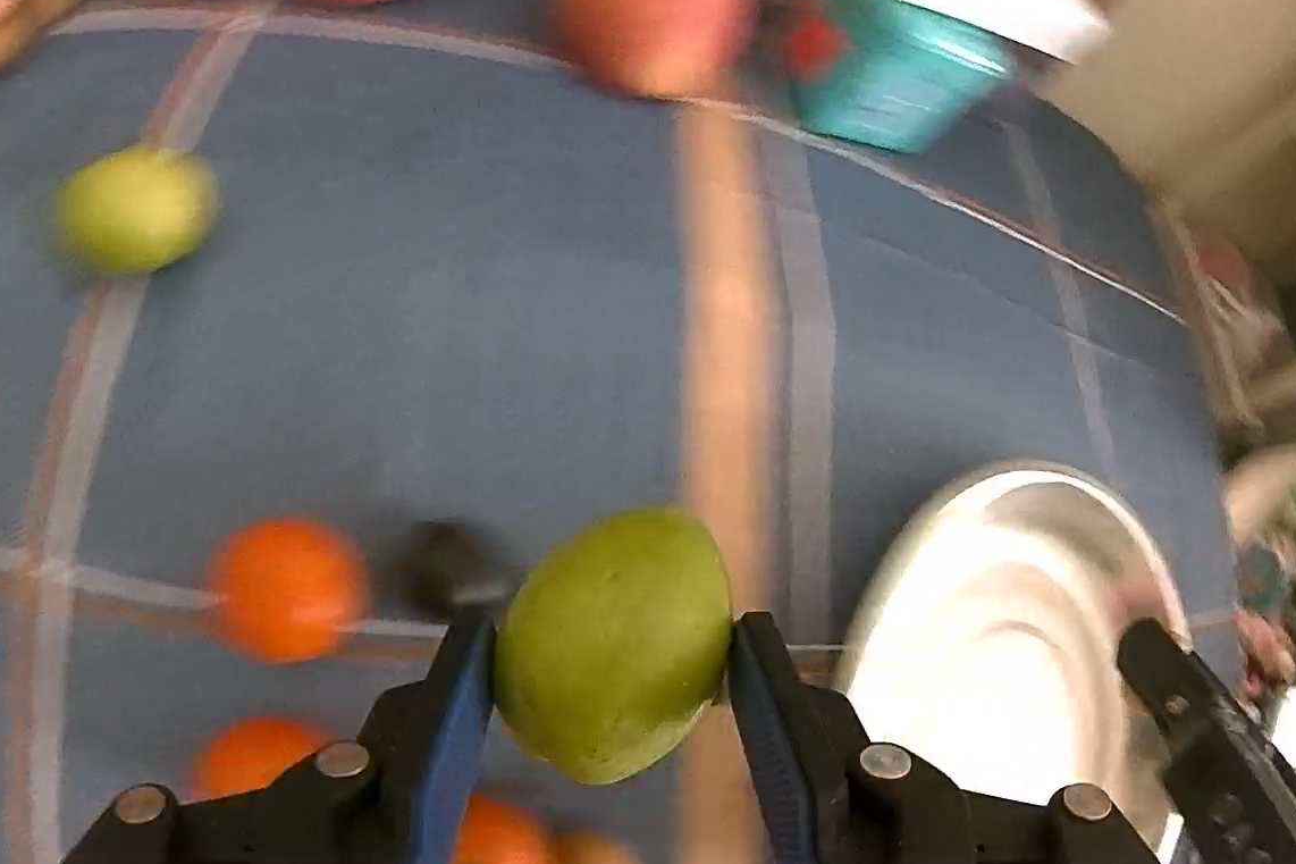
- Pick the nearer of the green fruit at (607, 662) and the orange at (293, 589).
[A] the orange [B] the green fruit
- [B]
- Tell me how wide the green fruit at (607, 662) is.
[A] 2.2 cm [B] 3.5 cm [C] 5.4 cm
- [B]
- What's the depth to the plate at (979, 651)?
[A] 13.8 cm [B] 69.6 cm [C] 23.7 cm [D] 40.6 cm
- [C]
- what is distance between the green fruit at (607, 662) and the plate at (979, 651)
[A] 20.8 cm [B] 43.1 cm
- [A]
